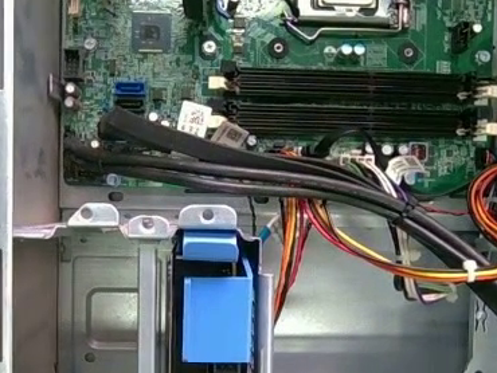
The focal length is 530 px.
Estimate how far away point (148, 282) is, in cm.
16.8
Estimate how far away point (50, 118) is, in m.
0.273
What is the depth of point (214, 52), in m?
0.295
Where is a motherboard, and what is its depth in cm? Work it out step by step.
Pixel: (255, 24)
Opposite edges: (63, 46), (492, 46)
Size in the image = 492 − 63 = 429 px
Actual size ≈ 24.4 cm
Depth = focal length × actual size ÷ size in the image = 530 × 24.4 ÷ 429 = 30.1 cm
